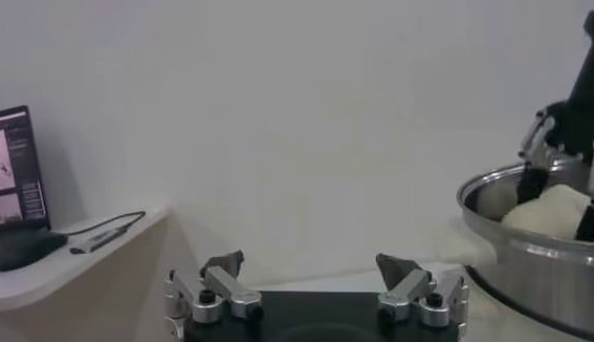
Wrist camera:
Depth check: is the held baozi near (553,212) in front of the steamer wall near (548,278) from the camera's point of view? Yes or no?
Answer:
No
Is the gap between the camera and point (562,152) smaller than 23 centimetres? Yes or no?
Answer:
No
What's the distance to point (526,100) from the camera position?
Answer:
Approx. 61.3 centimetres
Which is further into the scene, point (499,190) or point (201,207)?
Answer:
Point (201,207)
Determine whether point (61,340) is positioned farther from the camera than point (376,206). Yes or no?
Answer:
Yes
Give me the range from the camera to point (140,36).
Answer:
Approx. 68.2 centimetres
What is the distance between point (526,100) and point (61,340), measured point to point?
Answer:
Approx. 115.7 centimetres
